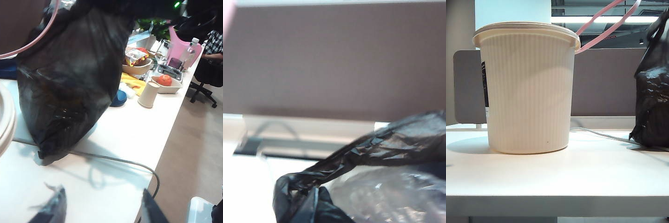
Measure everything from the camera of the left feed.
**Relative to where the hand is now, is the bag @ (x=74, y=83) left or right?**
Left.

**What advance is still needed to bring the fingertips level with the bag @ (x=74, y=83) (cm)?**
36.1 cm.

